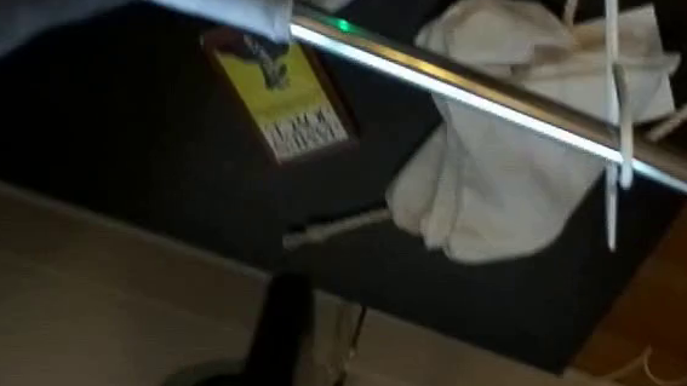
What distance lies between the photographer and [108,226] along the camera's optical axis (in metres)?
1.639

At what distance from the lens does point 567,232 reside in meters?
1.028

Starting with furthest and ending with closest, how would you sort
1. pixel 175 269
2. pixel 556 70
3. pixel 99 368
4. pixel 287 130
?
pixel 175 269
pixel 99 368
pixel 287 130
pixel 556 70

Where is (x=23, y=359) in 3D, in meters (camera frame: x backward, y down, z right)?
(-1.341, 0.249, -0.474)

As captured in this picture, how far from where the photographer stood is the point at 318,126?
3.316 feet

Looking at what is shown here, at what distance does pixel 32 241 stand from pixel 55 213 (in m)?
0.090

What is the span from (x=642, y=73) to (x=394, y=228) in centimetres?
34.4

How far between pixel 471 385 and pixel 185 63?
91.6 centimetres

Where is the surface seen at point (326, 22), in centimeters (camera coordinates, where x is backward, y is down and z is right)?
(-49.9, -9.5, -0.9)

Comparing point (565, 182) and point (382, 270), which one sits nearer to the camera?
point (565, 182)

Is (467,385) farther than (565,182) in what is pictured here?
Yes

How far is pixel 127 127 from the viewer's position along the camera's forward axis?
1054 millimetres

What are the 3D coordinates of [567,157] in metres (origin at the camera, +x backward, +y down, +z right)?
(-0.905, -0.036, 0.231)

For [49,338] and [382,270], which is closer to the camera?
[382,270]

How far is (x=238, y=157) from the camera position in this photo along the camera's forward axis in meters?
1.054

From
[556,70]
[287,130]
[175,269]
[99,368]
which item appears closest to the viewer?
[556,70]

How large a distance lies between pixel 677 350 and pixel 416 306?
842 millimetres

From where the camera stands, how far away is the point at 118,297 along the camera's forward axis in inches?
59.40

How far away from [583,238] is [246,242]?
415mm

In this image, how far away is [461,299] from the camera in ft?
3.672

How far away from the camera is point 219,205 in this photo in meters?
1.098

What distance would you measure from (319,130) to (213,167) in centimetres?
14.3

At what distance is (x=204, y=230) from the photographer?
44.30 inches
